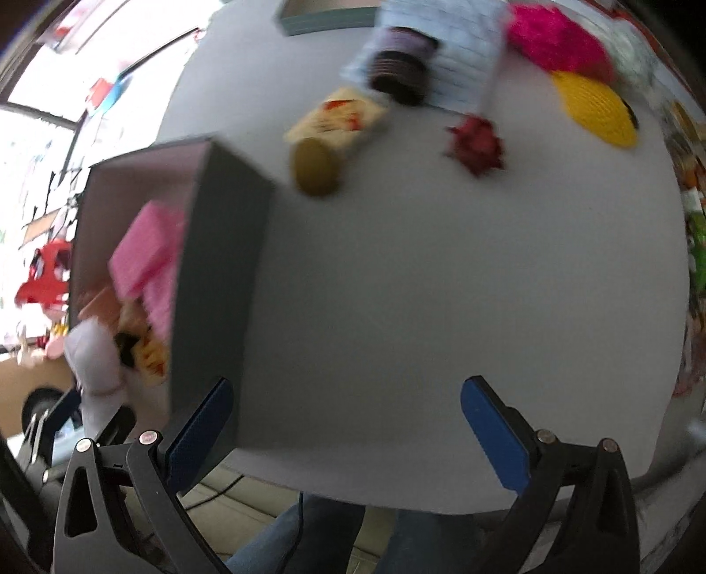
- Please report the distance between the lens and pixel (407, 100). I need it in inches.
= 6.6
- In this picture, how far from the camera is pixel (370, 377) in inches?
= 8.0
- Measure how far pixel (439, 161) and pixel (370, 377) are from each other. I need it in inches.
= 7.0
